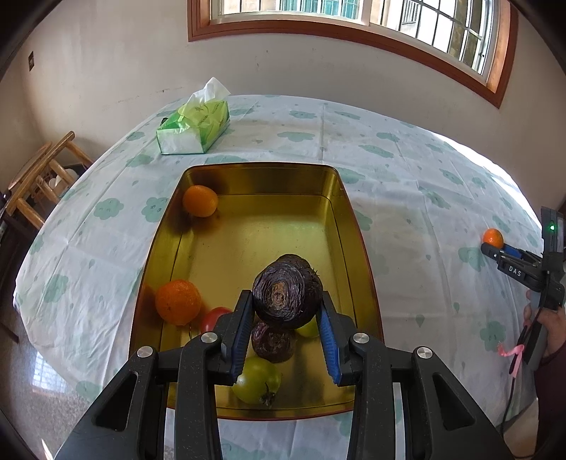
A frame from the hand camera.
Question: Which way would a fan aimed from the dark purple wrinkled fruit located at (x=287, y=289) at the tangerine located at (x=177, y=299) push the air, left or right as seen by the camera?
A. right
B. left
Answer: B

Question: If a person looks straight into the lens, is the tangerine located at (x=177, y=299) on their left side relative to the dark purple wrinkled fruit located at (x=287, y=289)?
A. no
B. yes
Answer: A

